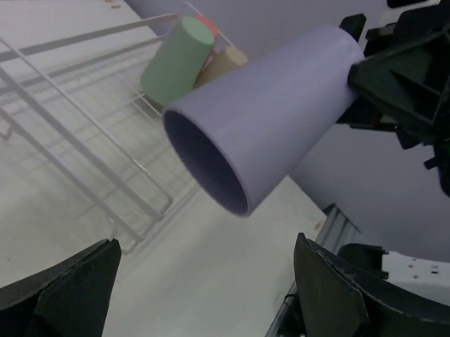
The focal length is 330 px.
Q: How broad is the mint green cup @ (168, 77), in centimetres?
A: Roughly 7.4 centimetres.
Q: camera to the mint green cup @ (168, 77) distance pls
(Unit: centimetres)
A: It's 53.8 centimetres away.
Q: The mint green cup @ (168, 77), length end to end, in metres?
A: Probably 0.146 metres.
